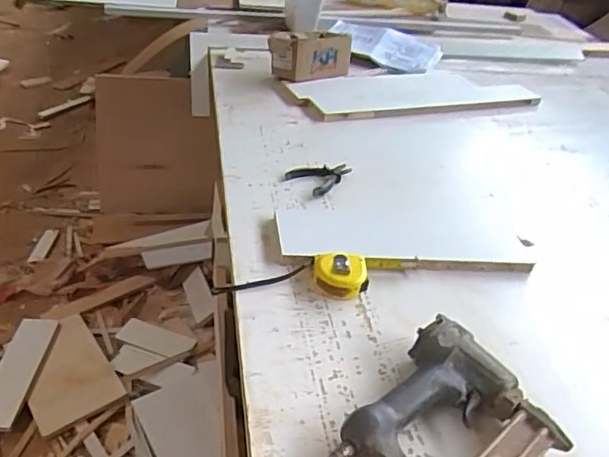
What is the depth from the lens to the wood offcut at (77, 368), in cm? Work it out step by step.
Edge pixels: (60, 319), (106, 408)
Actual size across the line of sight ≈ 27.1 cm
Size in the image = √((106 - 60)² + (408 - 319)²) = 100 px
Focal length ≈ 560 px
Distance = focal length · actual size / size in the image = 560 · 27.1 / 100 = 151.8 cm
